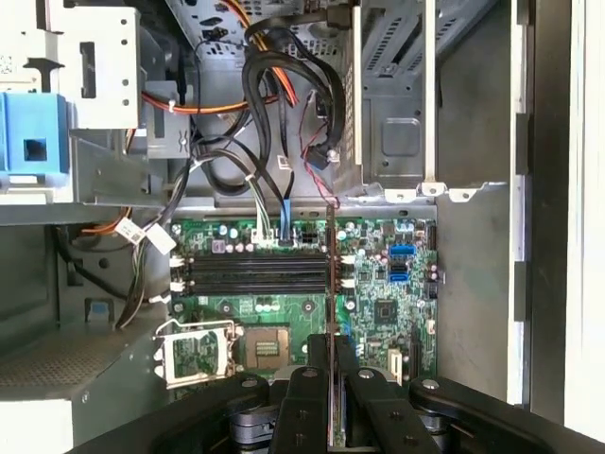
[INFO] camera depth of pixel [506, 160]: 8 in
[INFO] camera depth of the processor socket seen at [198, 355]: 14 in
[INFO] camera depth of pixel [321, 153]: 11 in
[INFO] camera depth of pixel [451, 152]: 12 in
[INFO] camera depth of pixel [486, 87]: 10 in
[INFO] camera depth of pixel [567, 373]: 8 in
